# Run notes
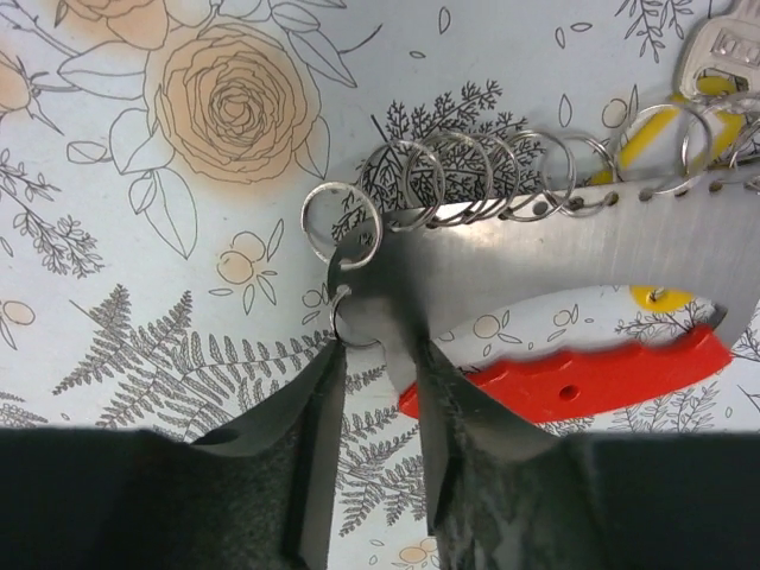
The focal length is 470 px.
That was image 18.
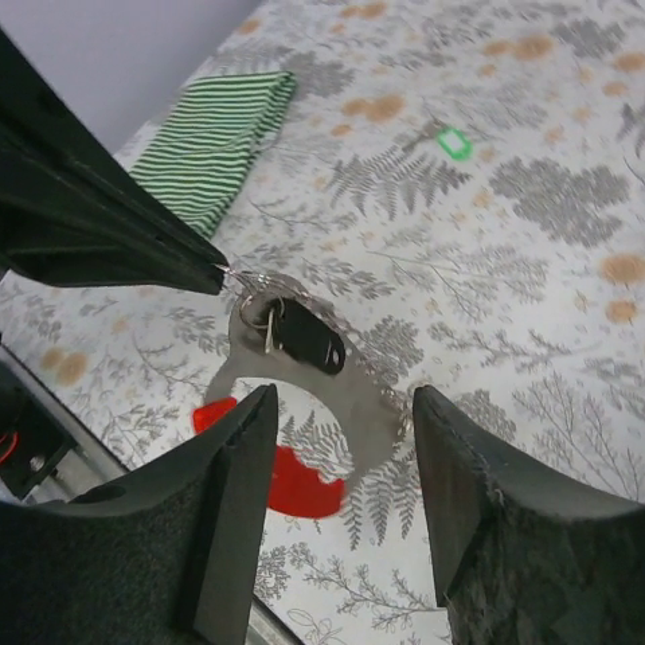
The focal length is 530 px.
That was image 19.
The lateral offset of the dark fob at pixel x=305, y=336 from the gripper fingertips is 1.8 centimetres to the left.
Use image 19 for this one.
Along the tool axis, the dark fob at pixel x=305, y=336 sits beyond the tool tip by 6.4 centimetres.
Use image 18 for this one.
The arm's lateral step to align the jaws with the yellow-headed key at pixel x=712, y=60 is 8.6 centimetres to the right.
